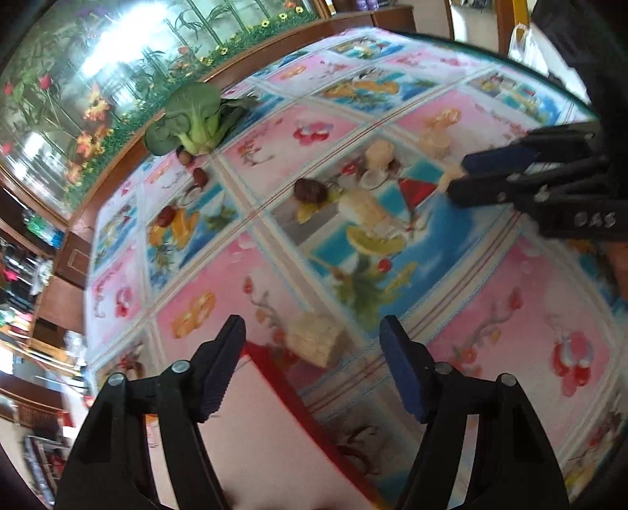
Given pixel (429, 162) and pixel (235, 354), the farther one from the lens is pixel (429, 162).
With pixel (351, 81) set to zero depth, pixel (123, 164) sits at 0.538 meters.
The z-distance from the camera to pixel (174, 181) is 0.297 meters.
From the viewpoint of this photo, pixel (340, 414) is 0.113 meters away.
